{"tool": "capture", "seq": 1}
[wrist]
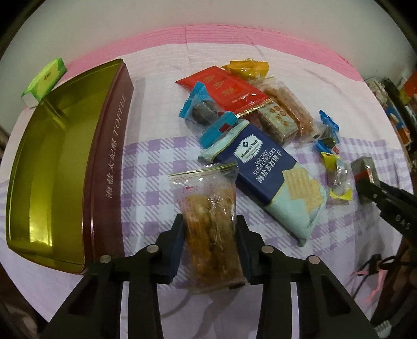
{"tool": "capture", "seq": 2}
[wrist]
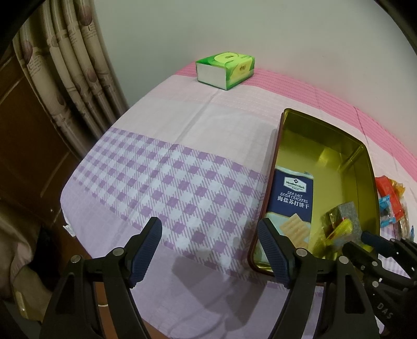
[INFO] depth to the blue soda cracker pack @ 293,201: 18 cm
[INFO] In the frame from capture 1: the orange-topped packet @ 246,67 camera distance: 17 cm
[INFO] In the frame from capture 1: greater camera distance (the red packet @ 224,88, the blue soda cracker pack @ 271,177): the red packet
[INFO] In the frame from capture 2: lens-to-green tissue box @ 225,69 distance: 31 cm
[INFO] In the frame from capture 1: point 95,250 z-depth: 9 cm
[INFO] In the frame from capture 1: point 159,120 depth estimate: 19 cm
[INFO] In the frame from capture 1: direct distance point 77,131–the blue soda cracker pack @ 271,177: 28 cm
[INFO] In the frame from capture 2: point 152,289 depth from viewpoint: 17 cm
